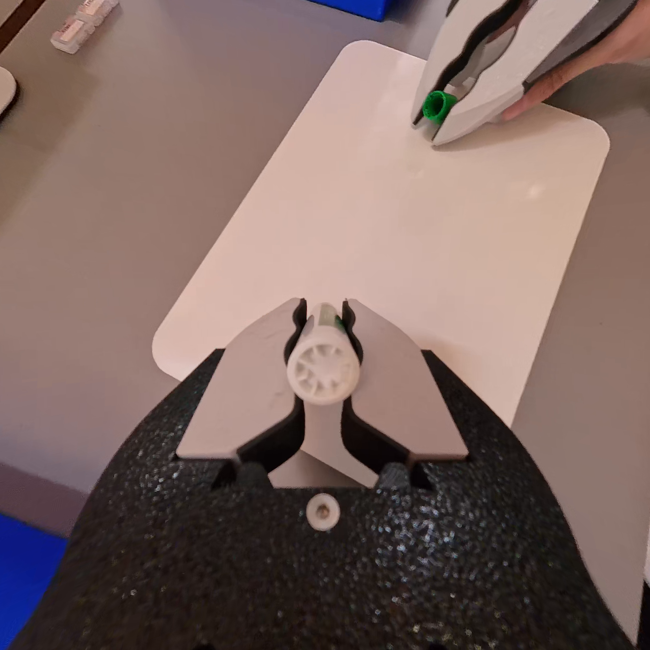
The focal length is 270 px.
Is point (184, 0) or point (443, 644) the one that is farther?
point (184, 0)

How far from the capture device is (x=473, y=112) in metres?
0.184

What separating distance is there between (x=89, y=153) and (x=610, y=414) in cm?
42.0

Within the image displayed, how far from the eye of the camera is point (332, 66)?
23.5 centimetres

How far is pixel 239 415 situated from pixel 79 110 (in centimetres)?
31.8

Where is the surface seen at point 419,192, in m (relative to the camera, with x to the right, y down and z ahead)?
(0.072, -0.101, 0.207)

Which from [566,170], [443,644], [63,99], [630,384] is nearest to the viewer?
[443,644]

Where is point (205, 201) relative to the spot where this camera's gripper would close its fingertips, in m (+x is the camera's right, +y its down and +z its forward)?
(-0.091, -0.084, 0.066)

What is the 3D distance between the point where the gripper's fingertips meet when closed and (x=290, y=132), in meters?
0.167

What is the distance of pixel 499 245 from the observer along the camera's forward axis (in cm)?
19.7

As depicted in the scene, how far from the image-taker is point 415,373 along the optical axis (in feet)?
0.275

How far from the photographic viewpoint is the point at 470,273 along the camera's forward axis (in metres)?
0.192

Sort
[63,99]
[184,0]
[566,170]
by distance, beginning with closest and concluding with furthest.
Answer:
[566,170] < [63,99] < [184,0]

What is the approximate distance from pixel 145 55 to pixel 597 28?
0.330 m

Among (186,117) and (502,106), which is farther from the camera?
(186,117)

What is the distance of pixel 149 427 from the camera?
0.222 ft

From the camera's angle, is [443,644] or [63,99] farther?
[63,99]

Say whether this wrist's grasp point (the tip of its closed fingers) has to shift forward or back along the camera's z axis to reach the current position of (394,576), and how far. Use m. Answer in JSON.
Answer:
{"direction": "back", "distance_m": 0.101}

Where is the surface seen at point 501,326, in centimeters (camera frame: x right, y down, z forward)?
(11.9, 0.1, 18.4)

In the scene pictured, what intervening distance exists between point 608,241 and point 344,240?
18.9 centimetres

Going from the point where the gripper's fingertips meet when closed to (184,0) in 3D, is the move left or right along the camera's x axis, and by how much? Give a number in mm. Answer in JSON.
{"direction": "left", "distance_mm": 131}

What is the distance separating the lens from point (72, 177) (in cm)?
21.5

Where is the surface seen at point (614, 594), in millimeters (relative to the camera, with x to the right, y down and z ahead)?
(159, 149, 150)

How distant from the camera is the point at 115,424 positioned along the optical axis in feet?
0.571

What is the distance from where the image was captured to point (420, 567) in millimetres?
43

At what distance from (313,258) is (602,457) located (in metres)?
0.220

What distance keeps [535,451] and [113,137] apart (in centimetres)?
38.4
